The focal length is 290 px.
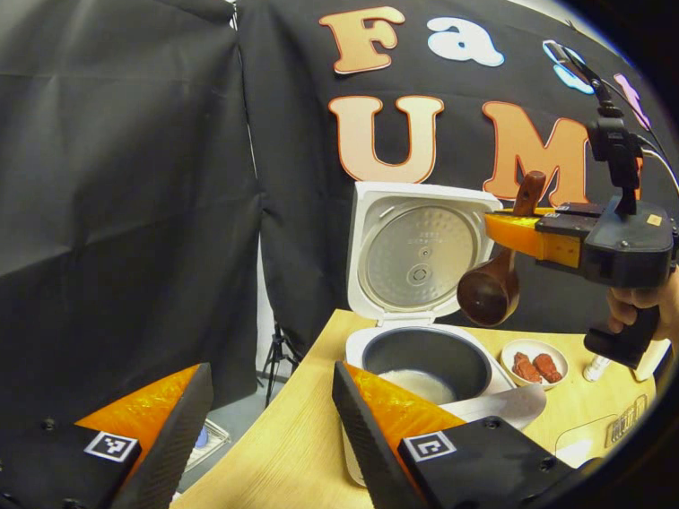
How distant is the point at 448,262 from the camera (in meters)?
0.445

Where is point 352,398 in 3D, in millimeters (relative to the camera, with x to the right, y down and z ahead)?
(10, 73, 115)

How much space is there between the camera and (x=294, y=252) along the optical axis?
1033mm

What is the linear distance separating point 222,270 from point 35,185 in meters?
0.610

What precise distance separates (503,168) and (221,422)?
152.5 centimetres

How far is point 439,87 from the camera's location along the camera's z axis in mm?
649

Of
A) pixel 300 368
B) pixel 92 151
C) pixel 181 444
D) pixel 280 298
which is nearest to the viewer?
pixel 181 444

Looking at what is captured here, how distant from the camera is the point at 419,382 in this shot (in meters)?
0.466

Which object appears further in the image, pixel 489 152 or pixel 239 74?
pixel 239 74

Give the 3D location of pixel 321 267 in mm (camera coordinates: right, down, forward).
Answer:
(-64, 54, 1043)

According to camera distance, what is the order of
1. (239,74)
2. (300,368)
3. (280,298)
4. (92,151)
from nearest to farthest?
1. (92,151)
2. (300,368)
3. (239,74)
4. (280,298)

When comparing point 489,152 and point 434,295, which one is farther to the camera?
point 489,152

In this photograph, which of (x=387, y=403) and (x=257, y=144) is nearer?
(x=387, y=403)

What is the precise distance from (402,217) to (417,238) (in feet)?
0.156

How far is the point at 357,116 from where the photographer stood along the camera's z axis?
2.550 ft

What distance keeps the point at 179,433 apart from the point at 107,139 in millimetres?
588

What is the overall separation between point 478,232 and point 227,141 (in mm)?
740

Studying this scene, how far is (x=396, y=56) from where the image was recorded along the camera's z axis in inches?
25.73

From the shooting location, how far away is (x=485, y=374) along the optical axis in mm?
349

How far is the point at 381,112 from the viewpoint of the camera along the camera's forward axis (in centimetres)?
74.4

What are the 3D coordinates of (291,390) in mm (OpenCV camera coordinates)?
(-80, 306, 506)

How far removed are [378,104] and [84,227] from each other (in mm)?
825

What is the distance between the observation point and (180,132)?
0.569 metres
